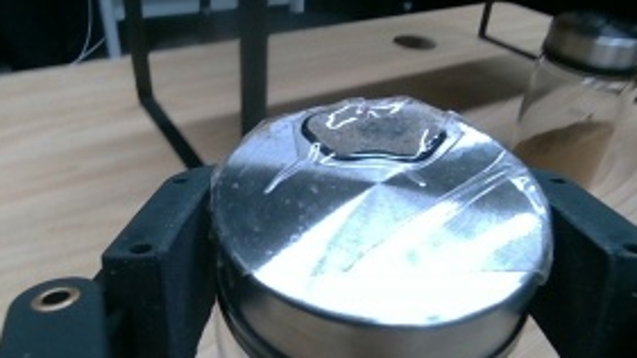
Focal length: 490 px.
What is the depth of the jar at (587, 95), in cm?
19.7
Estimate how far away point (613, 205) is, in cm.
24.7
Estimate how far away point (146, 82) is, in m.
0.30
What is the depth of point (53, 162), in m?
0.25
